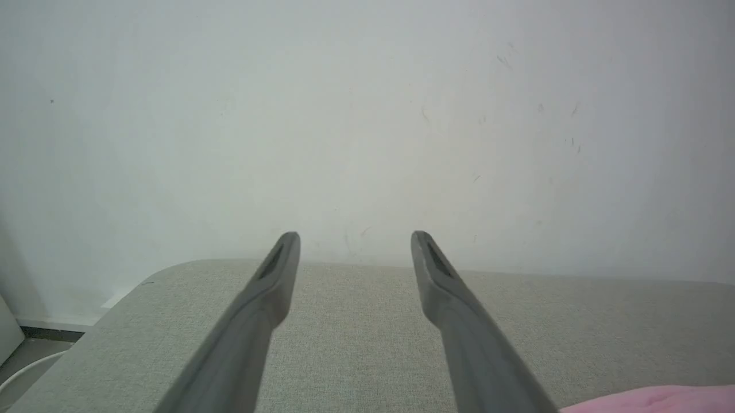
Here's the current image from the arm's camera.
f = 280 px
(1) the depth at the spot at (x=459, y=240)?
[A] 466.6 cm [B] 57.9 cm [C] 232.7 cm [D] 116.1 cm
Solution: [B]
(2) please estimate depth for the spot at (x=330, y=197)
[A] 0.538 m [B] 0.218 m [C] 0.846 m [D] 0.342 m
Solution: [A]
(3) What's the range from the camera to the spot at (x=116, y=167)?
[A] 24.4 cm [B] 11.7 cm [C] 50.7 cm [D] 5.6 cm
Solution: [C]
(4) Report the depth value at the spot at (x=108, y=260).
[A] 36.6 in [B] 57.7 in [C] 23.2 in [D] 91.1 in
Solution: [C]
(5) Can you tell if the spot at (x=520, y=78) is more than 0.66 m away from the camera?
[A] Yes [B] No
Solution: [B]
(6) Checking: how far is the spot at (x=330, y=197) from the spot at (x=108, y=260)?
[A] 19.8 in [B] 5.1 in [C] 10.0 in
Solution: [A]
